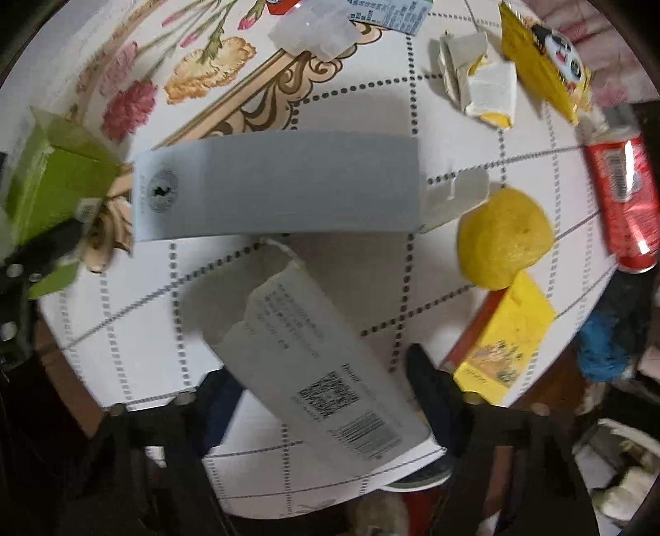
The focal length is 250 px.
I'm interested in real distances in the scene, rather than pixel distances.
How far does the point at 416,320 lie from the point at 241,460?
169 mm

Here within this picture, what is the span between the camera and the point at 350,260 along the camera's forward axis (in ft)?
0.410

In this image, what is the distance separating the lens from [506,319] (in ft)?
0.398

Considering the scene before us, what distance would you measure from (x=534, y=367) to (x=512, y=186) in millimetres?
140

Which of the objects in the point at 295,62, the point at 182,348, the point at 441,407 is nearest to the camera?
the point at 441,407

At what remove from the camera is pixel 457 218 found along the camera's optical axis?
12.1 cm

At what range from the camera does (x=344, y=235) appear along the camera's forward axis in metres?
0.122

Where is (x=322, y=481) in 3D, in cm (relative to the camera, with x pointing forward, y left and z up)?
(16.4, 0.4, -16.7)

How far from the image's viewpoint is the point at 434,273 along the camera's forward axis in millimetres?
127

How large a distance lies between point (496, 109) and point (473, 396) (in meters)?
0.160

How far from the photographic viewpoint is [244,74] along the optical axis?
0.102 metres

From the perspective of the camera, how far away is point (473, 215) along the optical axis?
11.7 centimetres

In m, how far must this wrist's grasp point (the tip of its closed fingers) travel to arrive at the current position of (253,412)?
0.071

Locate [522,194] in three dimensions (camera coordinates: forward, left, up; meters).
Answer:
(0.112, -0.116, 0.051)

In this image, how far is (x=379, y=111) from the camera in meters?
0.109

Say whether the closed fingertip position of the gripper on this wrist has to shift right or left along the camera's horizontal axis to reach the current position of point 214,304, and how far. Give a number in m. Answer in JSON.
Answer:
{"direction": "left", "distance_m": 0.062}

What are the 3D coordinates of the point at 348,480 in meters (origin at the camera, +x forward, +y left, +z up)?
(0.165, -0.018, -0.168)

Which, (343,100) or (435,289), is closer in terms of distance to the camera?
(343,100)

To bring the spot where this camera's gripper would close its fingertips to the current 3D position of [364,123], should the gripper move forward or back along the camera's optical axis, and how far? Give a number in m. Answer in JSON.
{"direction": "back", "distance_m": 0.019}

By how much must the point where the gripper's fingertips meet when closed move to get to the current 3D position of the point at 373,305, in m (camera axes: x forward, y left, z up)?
(0.001, -0.023, 0.024)

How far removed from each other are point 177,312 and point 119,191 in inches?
3.50

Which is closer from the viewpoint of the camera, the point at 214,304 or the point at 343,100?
the point at 343,100

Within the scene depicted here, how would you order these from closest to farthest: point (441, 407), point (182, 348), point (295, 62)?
point (441, 407)
point (295, 62)
point (182, 348)

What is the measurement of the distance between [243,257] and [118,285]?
9.6 centimetres

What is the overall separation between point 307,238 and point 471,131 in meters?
0.113

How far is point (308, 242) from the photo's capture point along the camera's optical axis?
0.123 metres

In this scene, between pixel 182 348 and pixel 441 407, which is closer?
pixel 441 407
